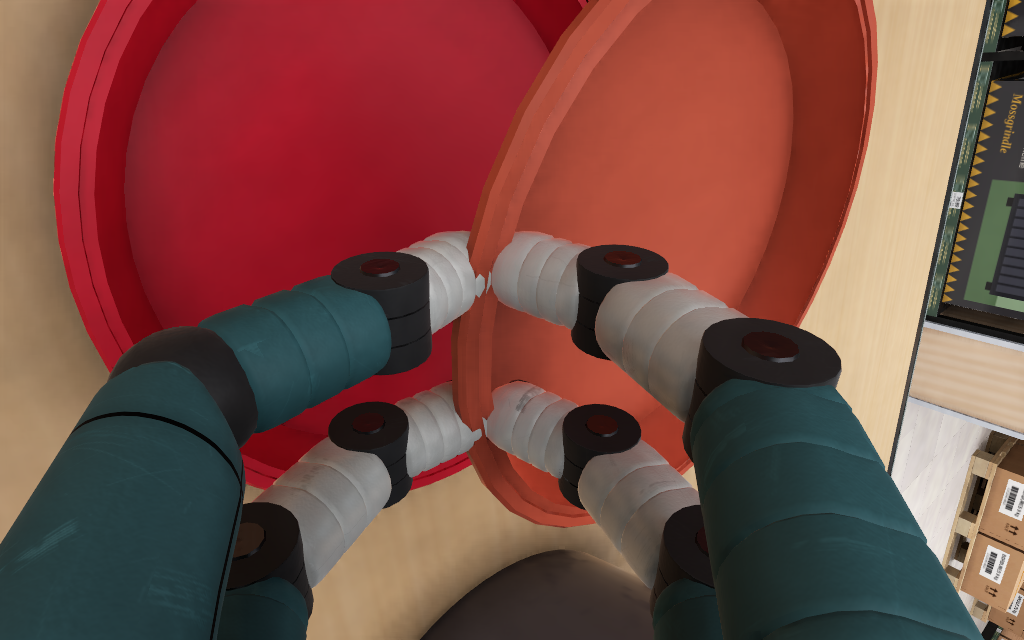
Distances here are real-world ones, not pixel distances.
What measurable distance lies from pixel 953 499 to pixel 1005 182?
2.90 meters

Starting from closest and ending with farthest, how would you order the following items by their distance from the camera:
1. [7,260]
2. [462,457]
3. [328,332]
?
[328,332] → [7,260] → [462,457]

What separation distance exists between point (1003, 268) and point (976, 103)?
2.060 ft

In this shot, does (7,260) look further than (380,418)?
Yes

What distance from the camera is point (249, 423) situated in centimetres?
8.2

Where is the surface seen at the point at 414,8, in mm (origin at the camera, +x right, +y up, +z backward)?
(-40, 127, -250)

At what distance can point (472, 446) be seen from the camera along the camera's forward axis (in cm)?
13.7

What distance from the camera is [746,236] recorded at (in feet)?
0.72

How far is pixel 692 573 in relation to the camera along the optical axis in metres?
0.09

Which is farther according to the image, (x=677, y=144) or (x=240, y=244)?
(x=240, y=244)

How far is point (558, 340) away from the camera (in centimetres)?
17.3

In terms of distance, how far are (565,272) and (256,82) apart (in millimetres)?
168

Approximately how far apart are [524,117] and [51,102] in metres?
0.17

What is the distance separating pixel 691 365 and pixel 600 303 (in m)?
0.02

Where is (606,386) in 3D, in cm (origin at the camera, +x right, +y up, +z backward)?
(3.1, -2.2, -20.0)

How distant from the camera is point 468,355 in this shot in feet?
0.41

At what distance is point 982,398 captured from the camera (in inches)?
99.30

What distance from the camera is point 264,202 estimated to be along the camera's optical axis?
0.766 feet

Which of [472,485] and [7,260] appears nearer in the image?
[7,260]

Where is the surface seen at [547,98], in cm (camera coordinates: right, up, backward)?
(0.6, 4.0, -10.9)

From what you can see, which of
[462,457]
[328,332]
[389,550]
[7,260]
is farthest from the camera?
[389,550]

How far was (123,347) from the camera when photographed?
0.20 metres

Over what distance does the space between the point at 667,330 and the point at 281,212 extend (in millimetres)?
191
